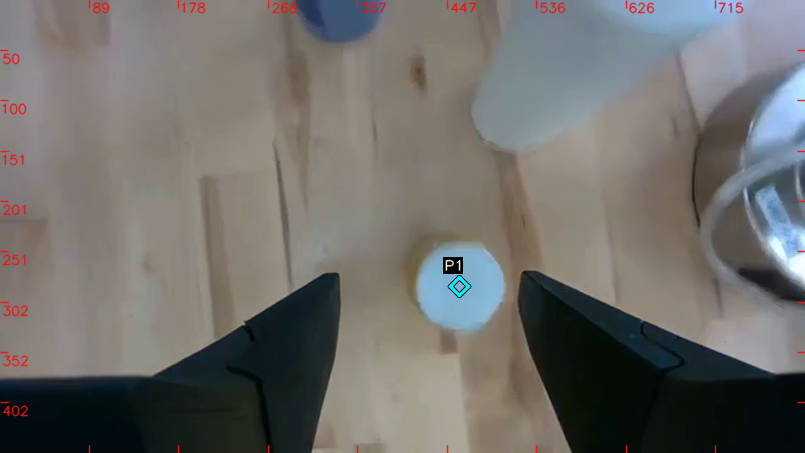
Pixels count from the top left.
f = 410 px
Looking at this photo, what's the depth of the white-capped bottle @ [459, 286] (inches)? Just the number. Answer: 4.9
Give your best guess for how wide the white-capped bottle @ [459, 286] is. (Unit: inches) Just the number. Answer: 1.1
